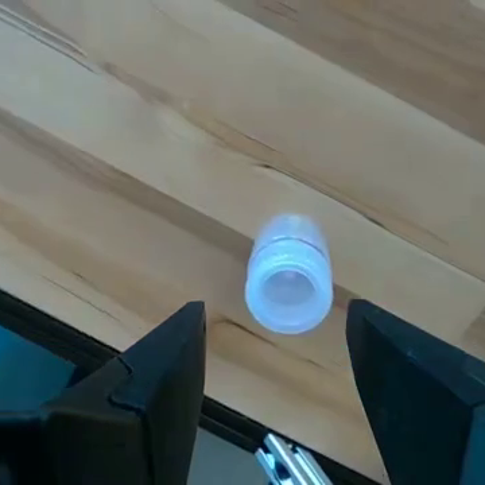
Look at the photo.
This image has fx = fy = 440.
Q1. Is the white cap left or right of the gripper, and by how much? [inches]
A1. Right by 0.3 in

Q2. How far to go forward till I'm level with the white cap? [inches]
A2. ~2.0 in

